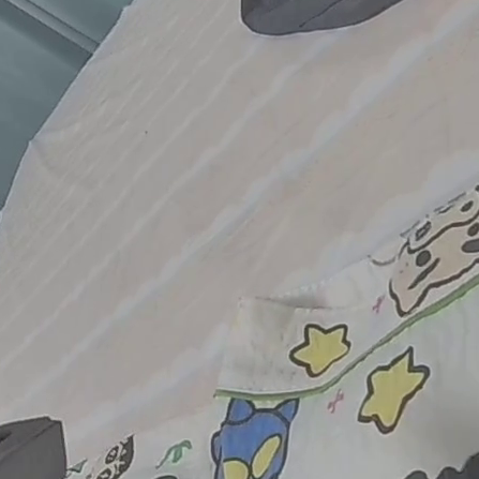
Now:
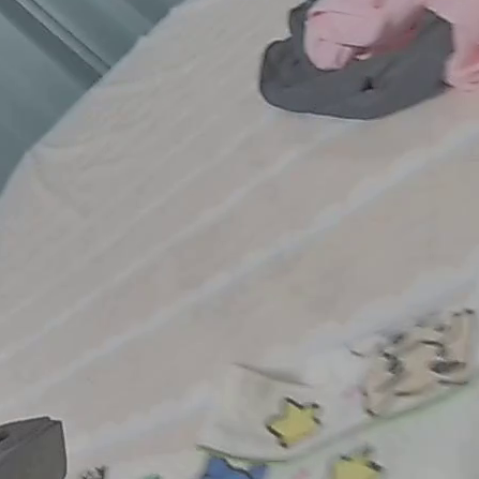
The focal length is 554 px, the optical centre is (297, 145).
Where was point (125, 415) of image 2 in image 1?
[148, 375]
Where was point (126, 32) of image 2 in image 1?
[111, 6]
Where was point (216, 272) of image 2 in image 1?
[223, 210]
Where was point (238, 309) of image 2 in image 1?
[249, 241]
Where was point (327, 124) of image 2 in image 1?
[316, 38]
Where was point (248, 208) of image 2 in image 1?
[247, 139]
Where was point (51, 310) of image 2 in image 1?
[67, 286]
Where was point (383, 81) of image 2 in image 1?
out of view
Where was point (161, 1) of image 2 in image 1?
out of view
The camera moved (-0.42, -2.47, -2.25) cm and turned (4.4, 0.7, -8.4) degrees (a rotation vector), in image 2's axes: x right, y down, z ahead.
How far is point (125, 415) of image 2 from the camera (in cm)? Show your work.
Match in image 1: (148, 375)
Lens distortion: too large to triangulate
Estimated depth ≈ 30.7 cm
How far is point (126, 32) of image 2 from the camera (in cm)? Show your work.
Match in image 1: (111, 6)
Lens distortion: too large to triangulate
Estimated depth ≈ 166.2 cm
